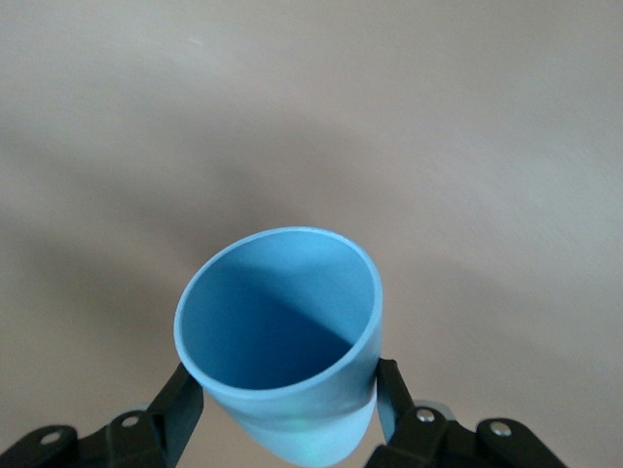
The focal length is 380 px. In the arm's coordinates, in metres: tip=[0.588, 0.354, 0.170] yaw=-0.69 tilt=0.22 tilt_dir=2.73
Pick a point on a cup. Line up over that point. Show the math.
Cup: pixel (283, 335)
Where the gripper would land: (289, 372)
Error right in the picture ≈ -0.009 m
Error up in the picture ≈ 0.006 m
Picture right, in the arm's axes = (cos(yaw), sin(yaw)) = (cos(-0.69), sin(-0.69)) = (0.771, -0.637)
Picture up, in the arm's axes = (-sin(yaw), cos(yaw)) = (0.637, 0.771)
Move = error right × picture right + error up × picture up = -0.009 × (0.771, -0.637) + 0.006 × (0.637, 0.771) = (-0.003, 0.010) m
New position = tip + move = (0.588, 0.354) + (-0.003, 0.010) = (0.585, 0.364) m
Length of the move = √((-0.003)² + 0.010²) = 0.010 m
Already lined up (within 0.02 m)? 0.010 < 0.02, so yes
